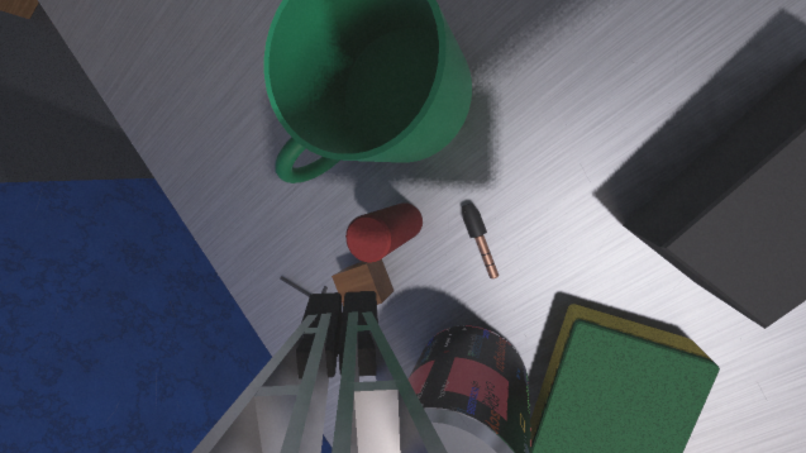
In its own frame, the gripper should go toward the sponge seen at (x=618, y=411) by 14.7 cm right and 9.7 cm down.
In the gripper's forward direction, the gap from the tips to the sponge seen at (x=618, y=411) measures 6.5 cm.
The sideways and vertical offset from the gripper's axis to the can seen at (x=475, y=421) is 5.5 cm right and 6.9 cm down.
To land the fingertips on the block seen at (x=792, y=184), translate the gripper 17.1 cm right, 3.5 cm up and 2.9 cm forward.
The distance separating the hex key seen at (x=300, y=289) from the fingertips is 19.5 cm.
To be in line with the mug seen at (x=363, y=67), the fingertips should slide 0.7 cm right.
